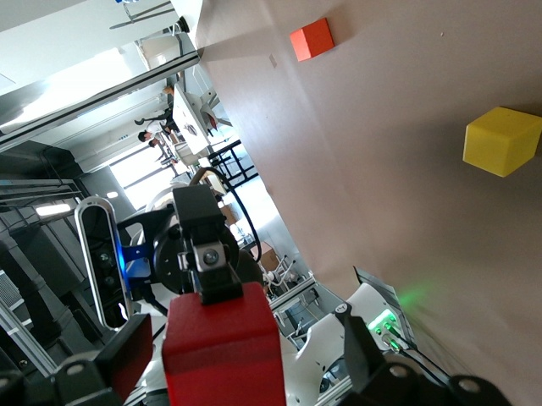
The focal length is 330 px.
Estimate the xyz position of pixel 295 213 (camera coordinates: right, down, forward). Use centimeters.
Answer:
(8.7, 3.7, 130.7)

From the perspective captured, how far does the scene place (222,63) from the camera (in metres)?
1.14

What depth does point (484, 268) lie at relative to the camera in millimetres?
500

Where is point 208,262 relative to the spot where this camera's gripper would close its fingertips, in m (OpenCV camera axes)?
(-0.026, -0.026, 0.025)

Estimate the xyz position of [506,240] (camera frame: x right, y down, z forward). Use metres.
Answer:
(0.315, 0.049, 0.437)

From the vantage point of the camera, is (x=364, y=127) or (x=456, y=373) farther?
(x=456, y=373)

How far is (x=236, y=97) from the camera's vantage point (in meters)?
1.21

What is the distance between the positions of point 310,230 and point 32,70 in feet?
8.76

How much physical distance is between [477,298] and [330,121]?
1.406ft

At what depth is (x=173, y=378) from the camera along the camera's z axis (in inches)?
5.89

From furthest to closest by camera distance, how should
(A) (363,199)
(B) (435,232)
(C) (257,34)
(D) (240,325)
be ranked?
(C) (257,34) → (A) (363,199) → (B) (435,232) → (D) (240,325)

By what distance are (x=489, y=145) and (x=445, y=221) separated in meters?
0.22

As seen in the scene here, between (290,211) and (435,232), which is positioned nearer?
(435,232)

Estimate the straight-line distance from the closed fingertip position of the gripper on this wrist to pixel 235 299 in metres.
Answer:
0.02

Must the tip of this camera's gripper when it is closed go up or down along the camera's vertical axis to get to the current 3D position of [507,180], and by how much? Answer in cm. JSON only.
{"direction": "up", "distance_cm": 8.8}

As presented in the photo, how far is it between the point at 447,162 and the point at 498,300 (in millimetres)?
241

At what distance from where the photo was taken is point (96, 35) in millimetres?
2502

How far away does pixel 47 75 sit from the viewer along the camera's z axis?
2694 millimetres

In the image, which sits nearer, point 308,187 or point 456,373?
point 456,373

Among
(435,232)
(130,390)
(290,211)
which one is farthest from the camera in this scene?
(290,211)

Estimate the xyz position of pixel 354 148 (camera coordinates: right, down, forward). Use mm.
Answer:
(165, -114, 666)

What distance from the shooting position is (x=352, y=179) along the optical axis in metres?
0.74

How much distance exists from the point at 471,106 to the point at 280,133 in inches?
25.72

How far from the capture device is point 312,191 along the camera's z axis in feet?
3.32

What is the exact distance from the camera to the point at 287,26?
652mm

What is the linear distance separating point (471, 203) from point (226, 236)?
0.38 metres

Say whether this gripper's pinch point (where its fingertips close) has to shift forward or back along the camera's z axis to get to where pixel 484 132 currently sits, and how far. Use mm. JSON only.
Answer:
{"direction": "forward", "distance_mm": 167}
